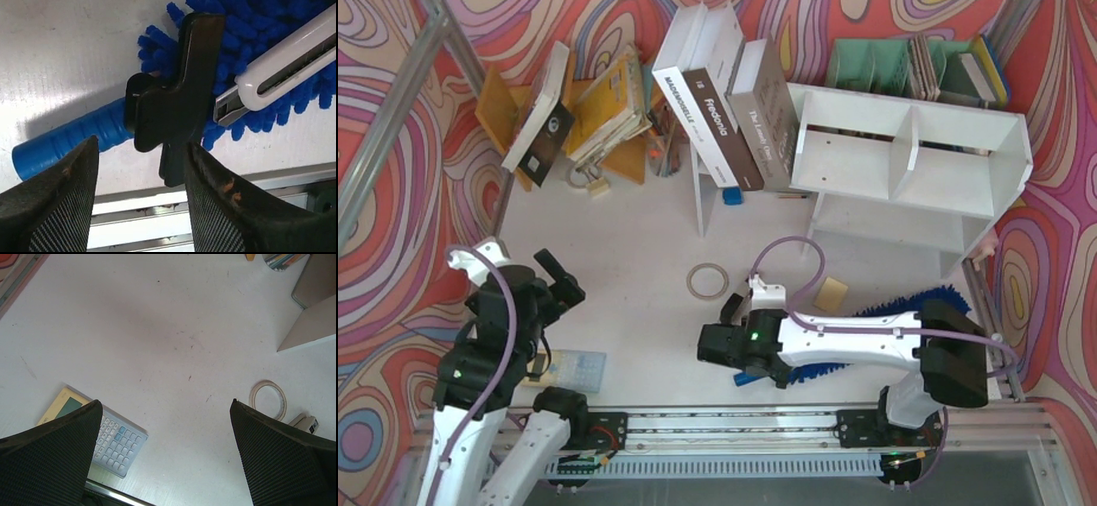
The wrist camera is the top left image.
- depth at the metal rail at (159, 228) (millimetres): 254
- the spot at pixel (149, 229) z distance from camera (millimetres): 252
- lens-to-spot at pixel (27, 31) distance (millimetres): 181
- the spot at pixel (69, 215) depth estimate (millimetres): 93
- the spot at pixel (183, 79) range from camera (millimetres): 161
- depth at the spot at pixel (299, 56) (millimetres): 171
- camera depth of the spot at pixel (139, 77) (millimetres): 166
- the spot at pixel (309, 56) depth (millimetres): 178
